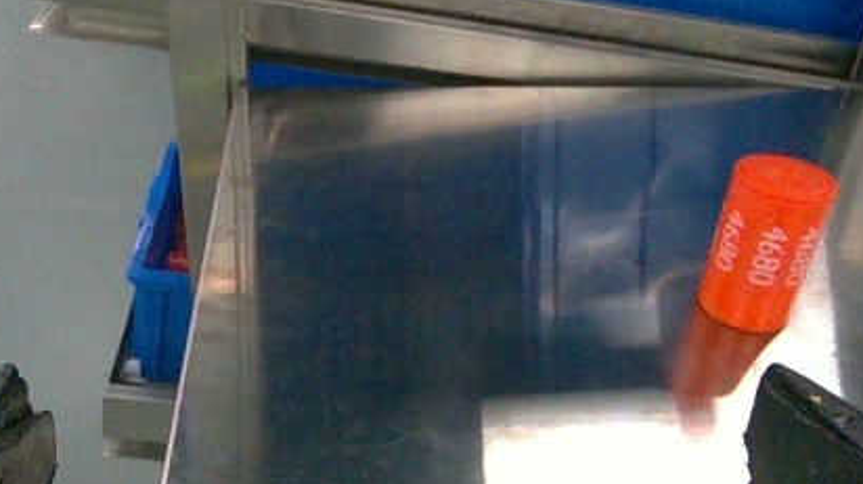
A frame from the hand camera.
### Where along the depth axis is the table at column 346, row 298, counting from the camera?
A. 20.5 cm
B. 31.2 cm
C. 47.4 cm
C. 47.4 cm

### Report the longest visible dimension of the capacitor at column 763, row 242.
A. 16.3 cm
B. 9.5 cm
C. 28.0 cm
B. 9.5 cm

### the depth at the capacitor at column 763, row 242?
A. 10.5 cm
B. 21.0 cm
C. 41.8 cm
C. 41.8 cm

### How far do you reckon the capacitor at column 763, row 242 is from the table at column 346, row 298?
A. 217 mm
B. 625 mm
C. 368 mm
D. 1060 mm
A. 217 mm

